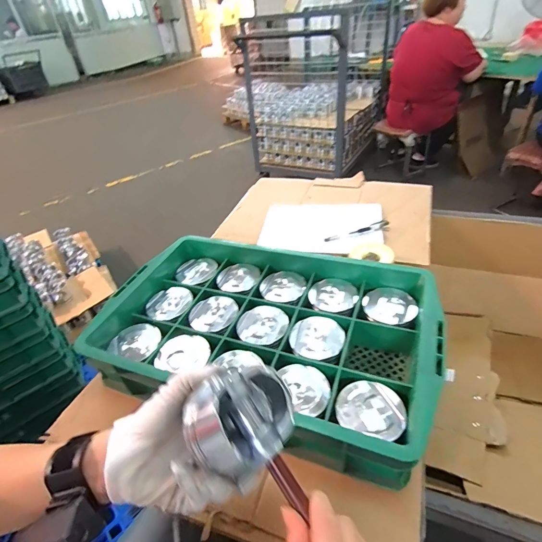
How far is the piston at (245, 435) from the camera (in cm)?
30.2
